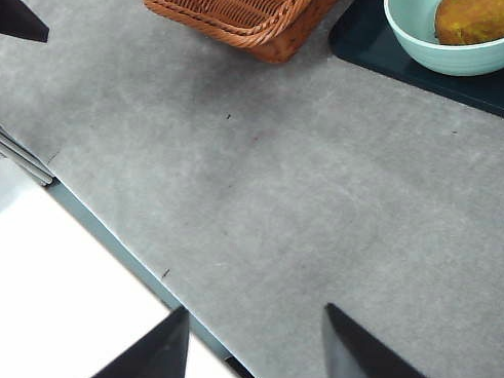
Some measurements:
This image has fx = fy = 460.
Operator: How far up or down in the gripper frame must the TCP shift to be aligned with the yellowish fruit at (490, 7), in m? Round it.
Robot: Up: 0.09 m
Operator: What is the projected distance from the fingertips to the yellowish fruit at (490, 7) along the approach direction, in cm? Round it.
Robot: 24 cm
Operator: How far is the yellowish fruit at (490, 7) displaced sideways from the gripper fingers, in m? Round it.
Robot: Right: 0.16 m
